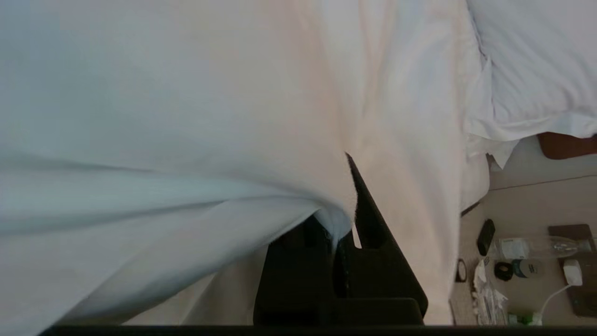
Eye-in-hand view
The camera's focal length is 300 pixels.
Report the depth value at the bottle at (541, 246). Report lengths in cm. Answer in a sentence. The bottle at (541, 246) lies at roughly 90.1 centimetres from the camera.
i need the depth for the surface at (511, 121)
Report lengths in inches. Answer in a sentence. The surface at (511, 121) has a depth from the camera of 25.3 inches.
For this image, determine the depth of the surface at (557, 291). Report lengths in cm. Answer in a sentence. The surface at (557, 291) sits 92.5 centimetres from the camera.
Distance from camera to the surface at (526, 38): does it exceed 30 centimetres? Yes
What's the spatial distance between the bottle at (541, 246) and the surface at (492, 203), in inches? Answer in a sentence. Measured in 3D, the distance from the bottle at (541, 246) to the surface at (492, 203) is 7.1 inches.
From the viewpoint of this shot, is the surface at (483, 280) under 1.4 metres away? Yes
